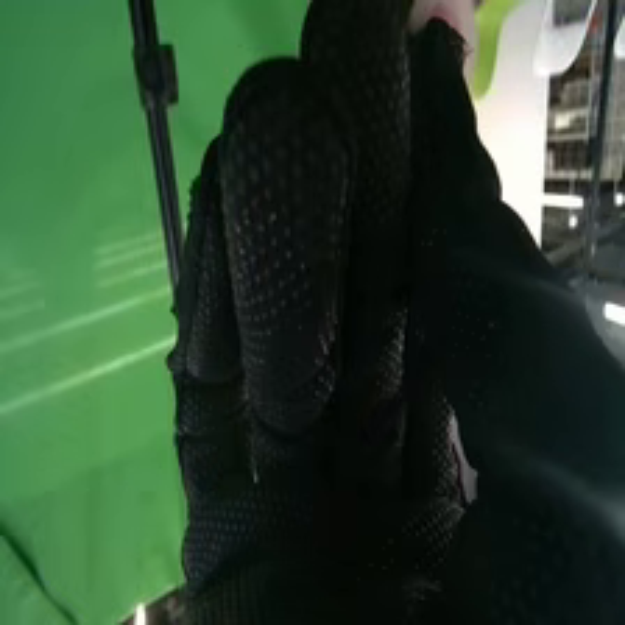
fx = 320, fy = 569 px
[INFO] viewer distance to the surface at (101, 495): 44 inches
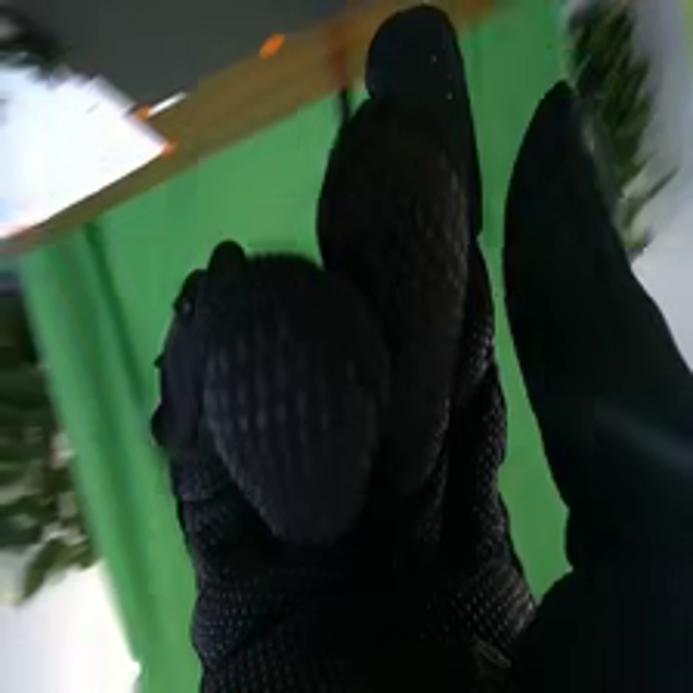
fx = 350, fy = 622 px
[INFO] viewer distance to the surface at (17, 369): 99 inches
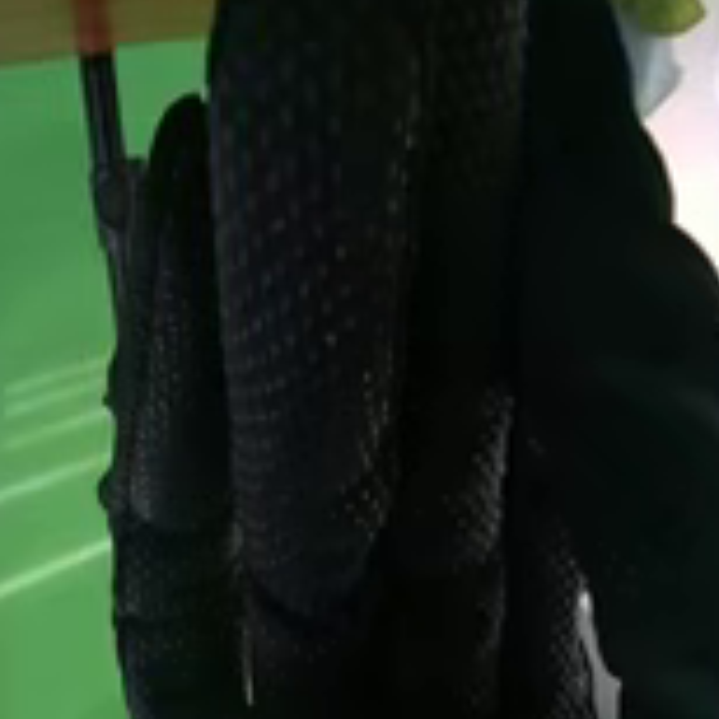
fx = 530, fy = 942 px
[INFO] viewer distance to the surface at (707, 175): 101 inches
